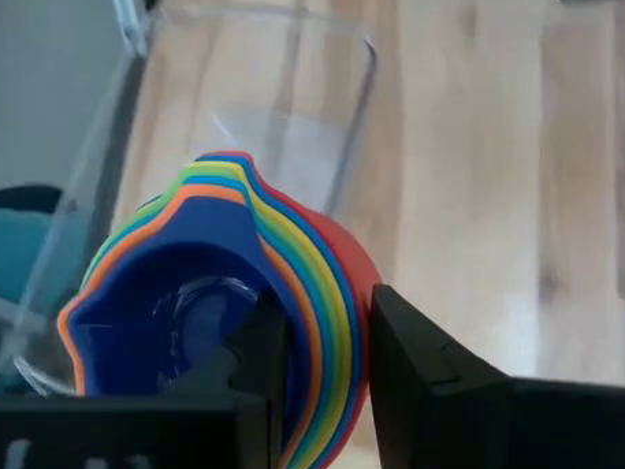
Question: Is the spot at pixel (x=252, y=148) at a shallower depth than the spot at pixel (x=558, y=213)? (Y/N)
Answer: N.

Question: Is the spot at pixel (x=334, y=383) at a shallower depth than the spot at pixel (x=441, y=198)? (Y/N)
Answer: Y.

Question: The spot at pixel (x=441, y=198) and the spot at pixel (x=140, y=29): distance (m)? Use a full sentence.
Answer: Measured point to point, the spot at pixel (x=441, y=198) and the spot at pixel (x=140, y=29) are 0.295 metres apart.

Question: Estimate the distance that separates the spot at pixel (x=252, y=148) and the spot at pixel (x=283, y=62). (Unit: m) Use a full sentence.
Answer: The distance of the spot at pixel (x=252, y=148) from the spot at pixel (x=283, y=62) is about 0.078 metres.

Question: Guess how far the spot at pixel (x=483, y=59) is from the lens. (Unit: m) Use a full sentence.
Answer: The spot at pixel (x=483, y=59) is at a depth of 0.334 metres.

